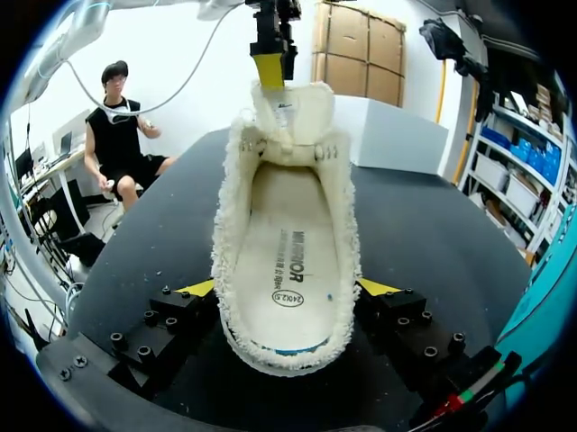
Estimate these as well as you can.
Q: What's the distance from my viewpoint to the insole at pixel x=286, y=261? Use m.
A: ~0.113 m
Q: How far is the point at x=416, y=131 from where the picture was taken? Use m.
A: ~0.333 m
Q: The point at x=132, y=284 is it farther from camera than the point at x=216, y=282? True or false?
A: True
Q: Guess how far the point at x=298, y=244 is from the lens. Use m.
A: ~0.123 m
Q: What distance is there between the point at x=297, y=247 and the insole at pixel x=286, y=261? Use m.
A: ~0.014 m
Q: Please tell me the depth of the point at x=430, y=193 as seen from the camera. Use m.
A: ~0.296 m
Q: How far from the camera would you say the point at x=297, y=247 is? Use m.
A: ~0.122 m
